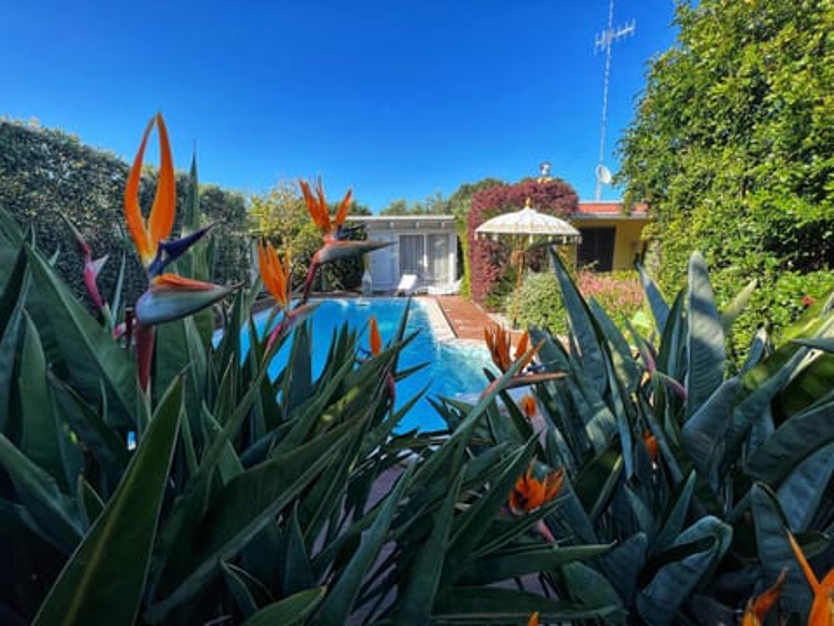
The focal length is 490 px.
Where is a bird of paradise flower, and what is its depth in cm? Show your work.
Position in the image: (160, 253)
Opposite edges: (146, 388), (157, 113)
Size in the image = √((157 - 146)² + (388 - 113)²) = 275 px
Physical size ≈ 22.3 cm
Depth = focal length · physical size / size in the image = 490 · 22.3 / 275 = 39.7 cm
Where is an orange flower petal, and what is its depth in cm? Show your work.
Position in the image: (134, 202)
Opposite edges: (143, 263), (148, 122)
Size in the image = √((148 - 143)² + (263 - 122)²) = 141 px
Physical size ≈ 11.7 cm
Depth = focal length · physical size / size in the image = 490 · 11.7 / 141 = 40.7 cm
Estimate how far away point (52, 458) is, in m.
0.441
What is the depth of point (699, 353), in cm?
57.9
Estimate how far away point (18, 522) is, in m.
0.423
